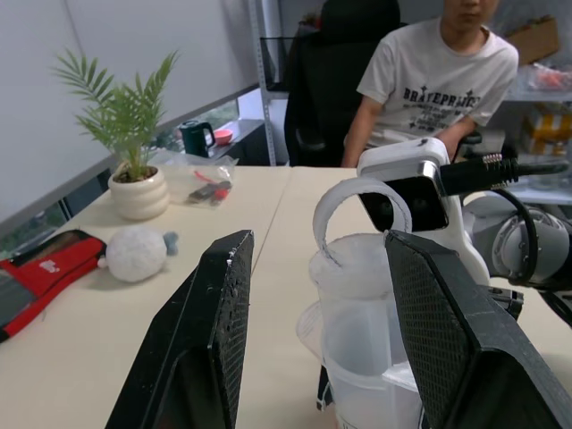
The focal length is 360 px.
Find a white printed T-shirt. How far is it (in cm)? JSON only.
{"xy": [438, 81], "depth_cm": 106.4}
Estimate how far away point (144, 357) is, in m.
0.061
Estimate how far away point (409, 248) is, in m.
0.084
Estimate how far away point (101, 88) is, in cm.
54.8
